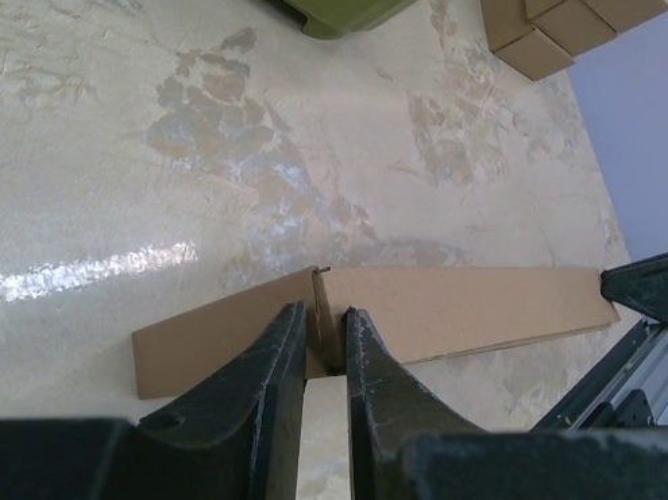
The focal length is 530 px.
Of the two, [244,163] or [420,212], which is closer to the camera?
[244,163]

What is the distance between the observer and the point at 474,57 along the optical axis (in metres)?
0.53

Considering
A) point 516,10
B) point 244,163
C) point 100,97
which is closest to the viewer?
point 100,97

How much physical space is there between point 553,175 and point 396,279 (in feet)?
1.59

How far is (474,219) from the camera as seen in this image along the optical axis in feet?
1.49

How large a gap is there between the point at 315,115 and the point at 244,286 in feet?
0.44

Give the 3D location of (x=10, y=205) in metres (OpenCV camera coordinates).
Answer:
(-0.134, -0.019, 0.220)

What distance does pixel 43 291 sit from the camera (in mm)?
222

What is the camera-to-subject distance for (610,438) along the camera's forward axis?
0.109ft

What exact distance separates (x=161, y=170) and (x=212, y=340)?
0.372 feet

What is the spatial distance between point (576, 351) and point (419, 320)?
423mm

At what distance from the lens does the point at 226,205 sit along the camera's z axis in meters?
0.29

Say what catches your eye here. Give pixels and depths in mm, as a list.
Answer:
- box (454, 309): 182 mm

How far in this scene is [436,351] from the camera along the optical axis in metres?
0.17

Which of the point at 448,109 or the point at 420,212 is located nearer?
the point at 420,212

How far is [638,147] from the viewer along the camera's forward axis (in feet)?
2.26

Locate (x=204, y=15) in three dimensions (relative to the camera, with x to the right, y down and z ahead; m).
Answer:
(-0.077, -0.140, 0.310)

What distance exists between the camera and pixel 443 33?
495mm
